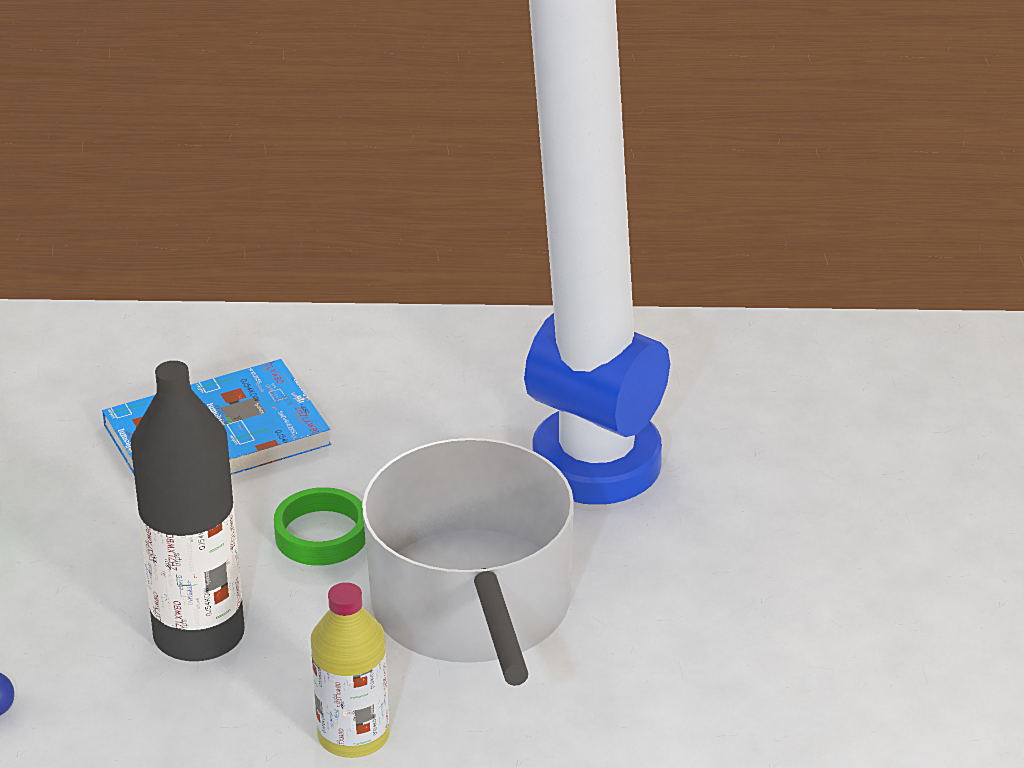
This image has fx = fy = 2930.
Estimate the camera's range to the pot at column 470, row 529. A rough figure will do. Answer: 2.9 m.
In this picture, how far from the camera is the bottle at column 350, row 676? A rough figure will do. Answer: 2.6 m.
Let me know the depth of the surface at column 270, row 297. A rough figure will do. Answer: 4.5 m.
What is the depth value of the surface at column 384, row 698? A rough figure will do. Answer: 2.7 m.
How far does the camera sit from the surface at column 621, row 546? A rough figure will do. Answer: 2.9 m.
need distance the surface at column 270, row 297 to the bottle at column 350, row 676
A rough figure will do. Answer: 2.0 m.
What is the depth value of the surface at column 557, row 471? A rough figure will do. Answer: 2.8 m.
What's the camera's distance to the surface at column 851, row 576? A rough figure will do. Answer: 2.9 m.
